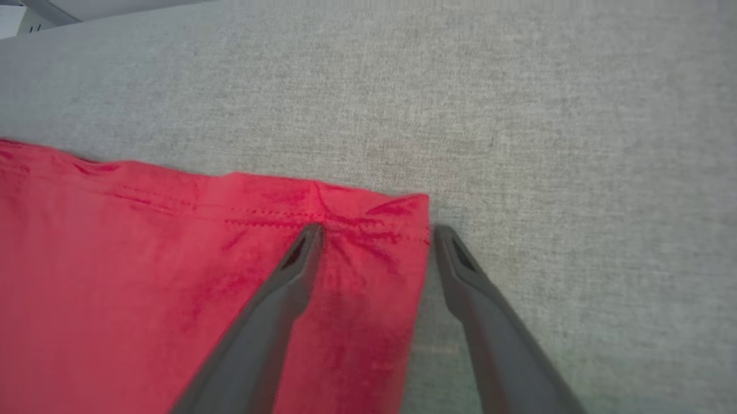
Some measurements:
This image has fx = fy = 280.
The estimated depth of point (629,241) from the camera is 8.6 cm.
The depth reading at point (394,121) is 11.0 cm.
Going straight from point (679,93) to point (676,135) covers 1.6 cm.
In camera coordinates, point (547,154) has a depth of 9.7 cm.
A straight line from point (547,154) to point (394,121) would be 5.5 cm long.
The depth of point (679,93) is 9.0 cm.
